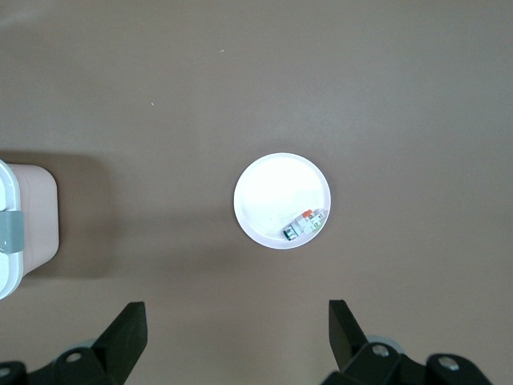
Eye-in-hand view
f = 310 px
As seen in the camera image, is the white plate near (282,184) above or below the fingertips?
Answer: above
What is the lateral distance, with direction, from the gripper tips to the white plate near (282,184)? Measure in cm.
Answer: 6.2 cm right
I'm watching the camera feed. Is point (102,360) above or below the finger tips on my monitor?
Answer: below
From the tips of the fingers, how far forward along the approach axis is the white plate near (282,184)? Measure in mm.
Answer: 444 mm
